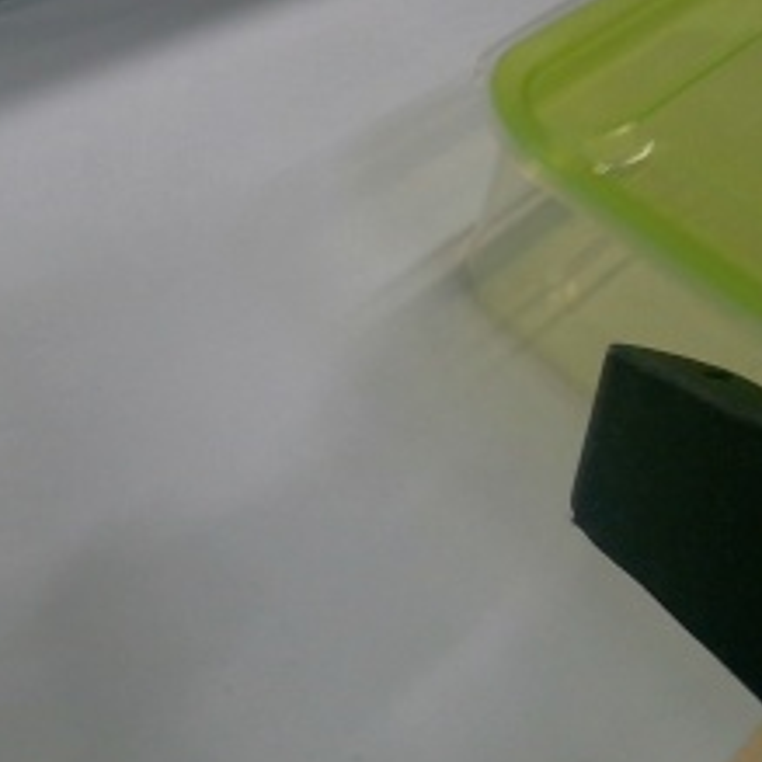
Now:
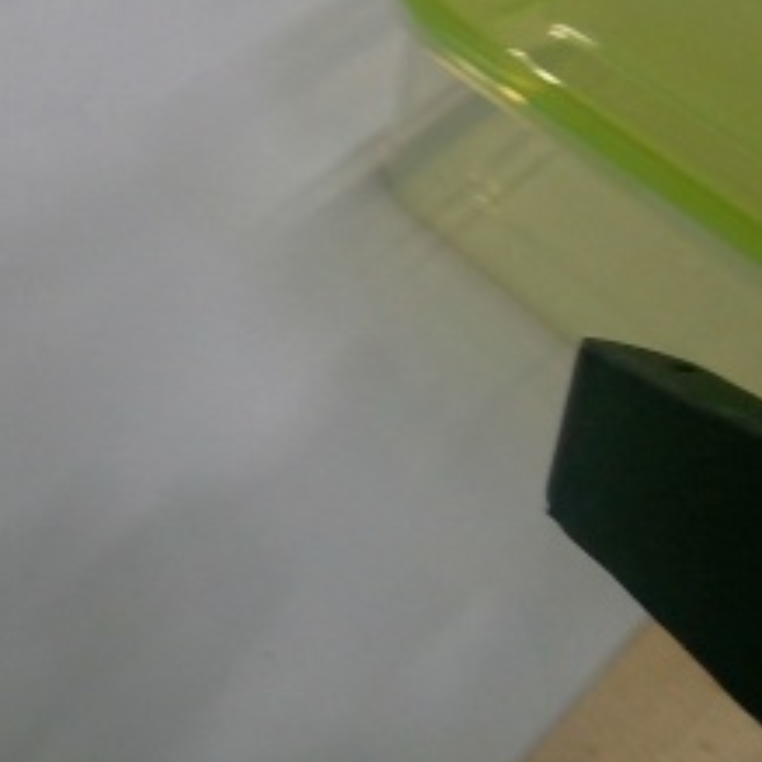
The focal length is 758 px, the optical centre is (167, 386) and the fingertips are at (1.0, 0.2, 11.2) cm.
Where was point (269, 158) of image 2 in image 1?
[351, 255]
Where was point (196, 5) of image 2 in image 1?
[282, 102]
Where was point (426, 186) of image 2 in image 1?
[506, 288]
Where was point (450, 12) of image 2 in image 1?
[538, 123]
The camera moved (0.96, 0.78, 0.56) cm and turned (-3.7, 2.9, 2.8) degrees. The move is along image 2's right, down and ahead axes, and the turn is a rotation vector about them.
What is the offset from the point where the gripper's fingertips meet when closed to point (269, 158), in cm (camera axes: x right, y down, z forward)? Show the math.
Same point in image 1: (351, 255)
Lens distortion: small
With the camera's turn undone = (351, 255) rotated by (3.7, -2.9, -2.8) degrees = (305, 198)
Parallax in y = 198 - 158 = 40 px
Pixels from centre = 198 - 386 = -188 px
Depth = (focal length · move down - pixels from centre · move ahead) / parallax = (758 · 0.78 - (-188) · 0.56) / 40 = (591.24 - (-105.28)) / 40 = 696.52 / 40 = 17.4 cm
Right of the camera = (x - centre x) · depth / focal length = (269 - 167) · 17.4 / 758 = 2.3 cm
Down from the camera = (y - centre y) · depth / focal length = (158 - 386) · 17.4 / 758 = -5.2 cm
Offset = (right, down, depth) - fingertips = (2.3, -5.2, 17.4) - (1.0, 0.2, 11.2) = (1.3, -5.4, 6.2) cm
Between the fingers? no
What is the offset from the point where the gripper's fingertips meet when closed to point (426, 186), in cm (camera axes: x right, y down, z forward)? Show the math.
Same point in image 1: (506, 288)
Lens distortion: small
With the camera's turn undone = (506, 288) rotated by (3.7, -2.9, -2.8) degrees = (458, 225)
Parallax in y = 225 - 186 = 39 px
Pixels from centre = 225 - 386 = -161 px
Depth = (focal length · move down - pixels from centre · move ahead) / parallax = (758 · 0.78 - (-161) · 0.56) / 39 = (591.24 - (-90.16)) / 39 = 681.4 / 39 = 17.5 cm
Right of the camera = (x - centre x) · depth / focal length = (426 - 167) · 17.5 / 758 = 6.0 cm
Down from the camera = (y - centre y) · depth / focal length = (186 - 386) · 17.5 / 758 = -4.6 cm
Offset = (right, down, depth) - fingertips = (6.0, -4.6, 17.5) - (1.0, 0.2, 11.2) = (5.0, -4.8, 6.3) cm
Between the fingers? no
